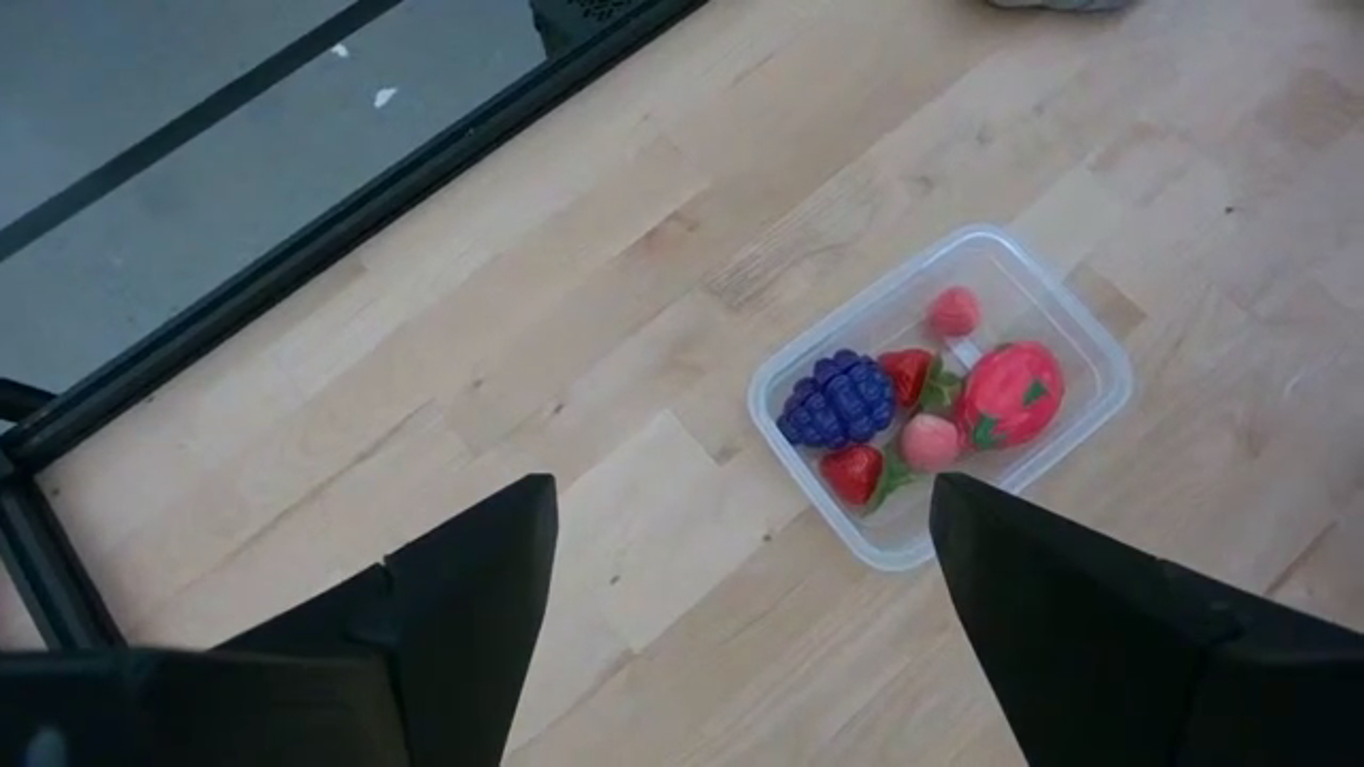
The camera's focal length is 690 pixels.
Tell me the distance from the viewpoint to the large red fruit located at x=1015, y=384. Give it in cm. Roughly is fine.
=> 34
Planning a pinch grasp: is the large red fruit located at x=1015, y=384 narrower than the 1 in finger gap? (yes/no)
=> No.
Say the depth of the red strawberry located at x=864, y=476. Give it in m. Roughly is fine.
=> 0.36
